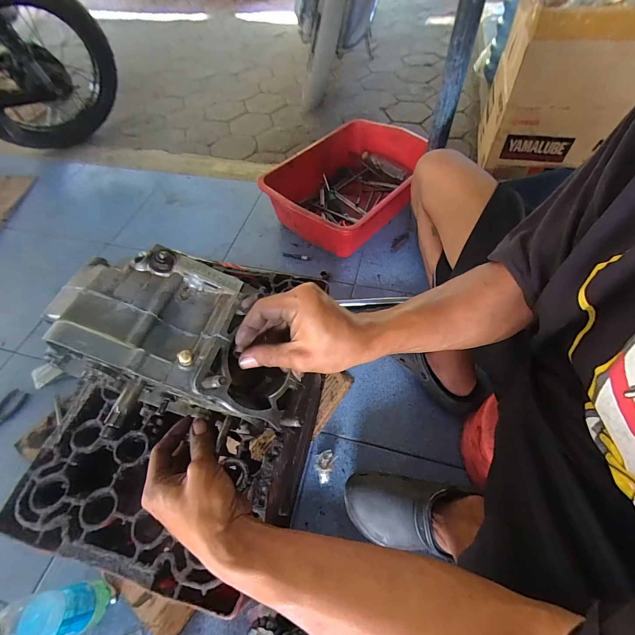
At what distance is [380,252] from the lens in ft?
3.041

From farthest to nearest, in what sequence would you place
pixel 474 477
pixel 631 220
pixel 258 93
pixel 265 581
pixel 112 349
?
pixel 258 93 > pixel 474 477 > pixel 112 349 > pixel 265 581 > pixel 631 220

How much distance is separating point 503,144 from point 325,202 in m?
0.532

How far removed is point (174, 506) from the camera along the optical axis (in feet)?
0.874

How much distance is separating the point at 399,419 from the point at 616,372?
475mm

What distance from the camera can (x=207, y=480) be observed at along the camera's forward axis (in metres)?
0.274

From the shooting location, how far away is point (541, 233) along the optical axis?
0.990 feet

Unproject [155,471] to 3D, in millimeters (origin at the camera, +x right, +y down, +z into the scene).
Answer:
(-152, 145, 297)

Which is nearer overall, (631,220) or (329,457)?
(631,220)

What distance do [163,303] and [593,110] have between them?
42.98 inches

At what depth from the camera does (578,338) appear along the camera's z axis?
11.58 inches

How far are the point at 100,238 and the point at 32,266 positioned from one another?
0.655ft

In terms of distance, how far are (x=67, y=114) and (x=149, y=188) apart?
0.597 metres

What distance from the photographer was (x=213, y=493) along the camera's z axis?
269 mm

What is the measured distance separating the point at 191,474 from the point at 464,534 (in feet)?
1.322

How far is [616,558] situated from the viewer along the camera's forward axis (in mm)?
271

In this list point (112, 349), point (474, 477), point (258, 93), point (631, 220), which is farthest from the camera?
point (258, 93)

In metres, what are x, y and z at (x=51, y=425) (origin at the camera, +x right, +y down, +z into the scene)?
(-0.580, 0.237, 0.690)

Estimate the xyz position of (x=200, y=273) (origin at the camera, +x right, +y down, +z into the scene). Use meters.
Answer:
(-0.122, -0.046, 0.329)

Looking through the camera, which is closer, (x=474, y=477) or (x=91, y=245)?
(x=474, y=477)

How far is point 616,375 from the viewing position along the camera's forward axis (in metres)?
0.229

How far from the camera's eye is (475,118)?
1365 millimetres

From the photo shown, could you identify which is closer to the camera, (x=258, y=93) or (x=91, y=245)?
(x=91, y=245)
